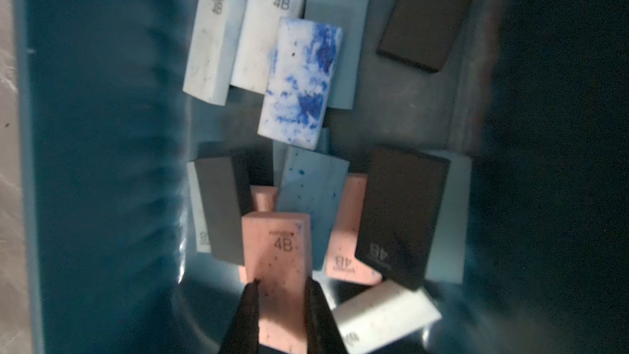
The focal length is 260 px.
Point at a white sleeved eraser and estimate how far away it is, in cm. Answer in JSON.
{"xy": [220, 8], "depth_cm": 11.0}
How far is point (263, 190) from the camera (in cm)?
11.7
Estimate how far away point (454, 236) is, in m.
0.09
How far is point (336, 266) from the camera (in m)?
0.12
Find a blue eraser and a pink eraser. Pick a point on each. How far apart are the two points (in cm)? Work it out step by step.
Blue eraser: at (314, 173), depth ≈ 10.1 cm
Pink eraser: at (275, 233), depth ≈ 9.2 cm
Difference across the image ≈ 2.4 cm
Depth difference = 10.1 − 9.2 = 0.9 cm
Distance = √(difference across the image² + depth difference²) = √(2.4² + 0.9²) = 2.6 cm
